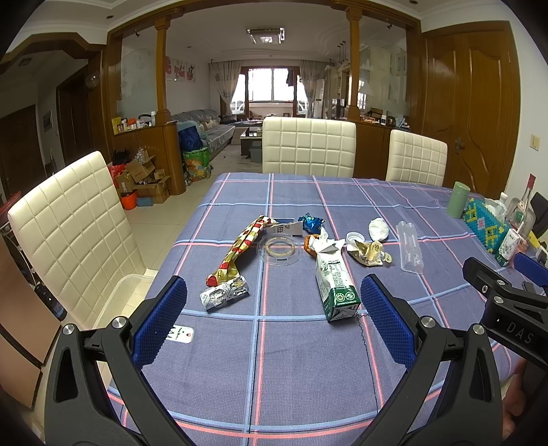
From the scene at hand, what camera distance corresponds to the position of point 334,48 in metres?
3.42

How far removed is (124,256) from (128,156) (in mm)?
2062

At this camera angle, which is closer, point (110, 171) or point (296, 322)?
point (296, 322)

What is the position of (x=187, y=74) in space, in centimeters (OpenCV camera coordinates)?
(-191.5, -325.3, 360.3)

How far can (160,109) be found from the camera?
1.89 m

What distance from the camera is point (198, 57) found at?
386.4 centimetres

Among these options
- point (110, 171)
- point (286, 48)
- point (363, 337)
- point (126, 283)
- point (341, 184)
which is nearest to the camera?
point (363, 337)

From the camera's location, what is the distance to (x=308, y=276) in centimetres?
35.0

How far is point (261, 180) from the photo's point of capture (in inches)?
27.70

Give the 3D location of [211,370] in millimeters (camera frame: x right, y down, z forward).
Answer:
(-76, 185, 206)

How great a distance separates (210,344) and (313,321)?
147 mm

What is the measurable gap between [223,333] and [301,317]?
11.4 centimetres

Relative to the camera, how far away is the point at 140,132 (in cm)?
193.7

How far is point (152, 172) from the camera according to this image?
6.998 feet

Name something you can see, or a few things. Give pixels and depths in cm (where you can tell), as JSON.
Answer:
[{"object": "crumpled yellow wrapper", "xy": [368, 252], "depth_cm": 37.2}, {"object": "white wad", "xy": [377, 229], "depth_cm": 43.3}, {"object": "silver blister pack", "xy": [224, 293], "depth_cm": 28.9}, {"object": "clear bin", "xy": [127, 292]}, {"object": "blue foil wrapper", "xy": [310, 223], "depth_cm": 44.1}, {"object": "red-gold wrapper", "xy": [240, 247], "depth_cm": 35.3}]

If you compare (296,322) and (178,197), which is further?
(178,197)

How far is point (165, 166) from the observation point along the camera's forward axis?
2.17 meters

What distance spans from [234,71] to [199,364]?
249.74 inches
